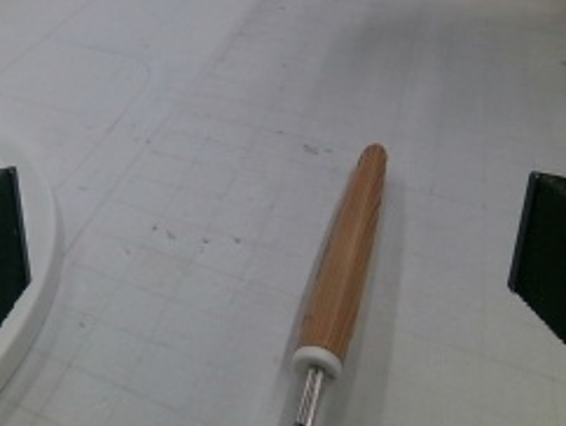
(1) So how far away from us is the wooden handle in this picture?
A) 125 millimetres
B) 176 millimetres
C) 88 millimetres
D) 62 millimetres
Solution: B
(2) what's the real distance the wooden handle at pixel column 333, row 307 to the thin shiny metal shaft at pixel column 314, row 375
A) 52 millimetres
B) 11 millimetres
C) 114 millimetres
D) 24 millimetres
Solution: D
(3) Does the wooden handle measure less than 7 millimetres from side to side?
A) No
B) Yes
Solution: A
